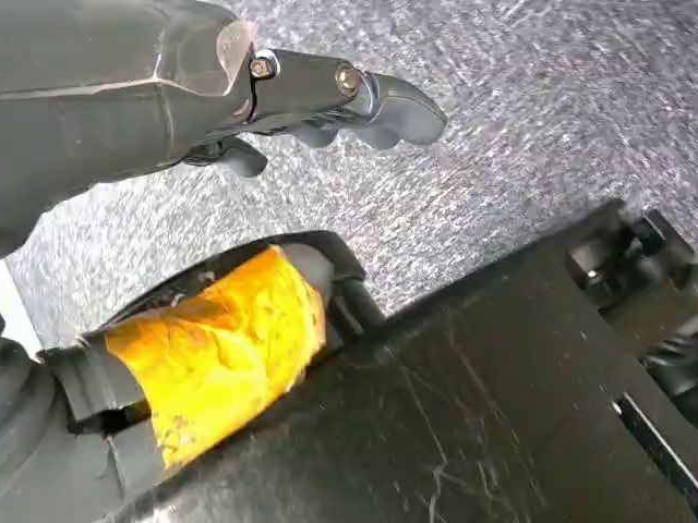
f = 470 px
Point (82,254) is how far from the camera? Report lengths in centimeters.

Roughly 111.2cm

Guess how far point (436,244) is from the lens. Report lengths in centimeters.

Roughly 64.4cm

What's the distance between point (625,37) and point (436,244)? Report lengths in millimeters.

Roughly 311mm

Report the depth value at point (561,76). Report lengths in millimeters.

Roughly 548mm

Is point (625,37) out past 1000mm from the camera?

Nope

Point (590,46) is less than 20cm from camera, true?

Nope

